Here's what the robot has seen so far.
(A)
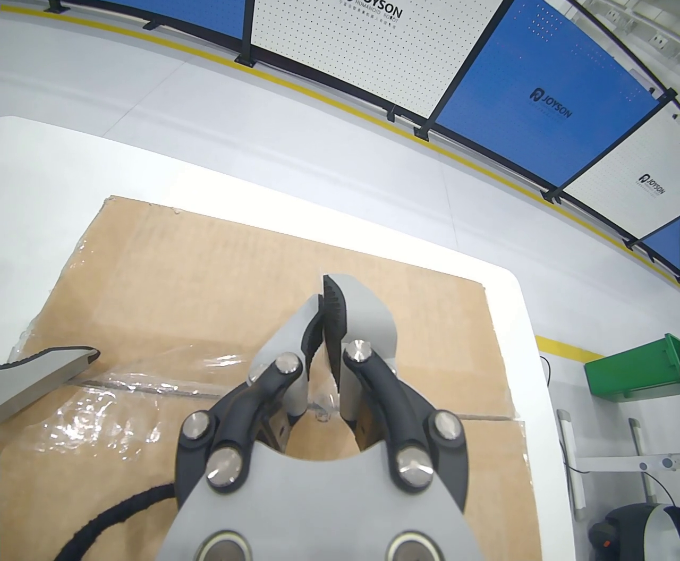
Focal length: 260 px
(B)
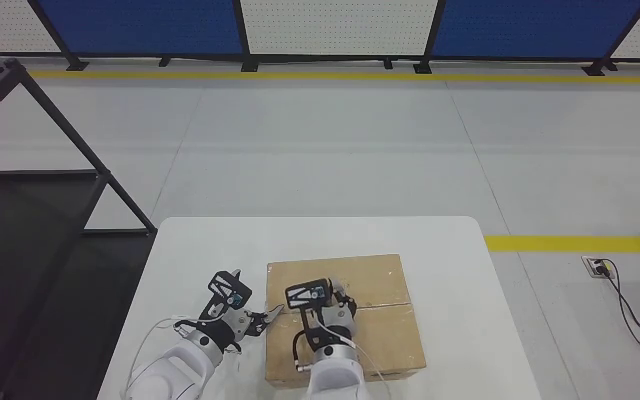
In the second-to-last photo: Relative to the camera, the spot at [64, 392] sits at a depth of 117 mm.
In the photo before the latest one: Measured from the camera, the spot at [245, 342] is 155 mm away.
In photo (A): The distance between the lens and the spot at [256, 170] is 1321 mm.
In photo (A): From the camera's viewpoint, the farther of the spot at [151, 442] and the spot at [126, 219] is the spot at [126, 219].
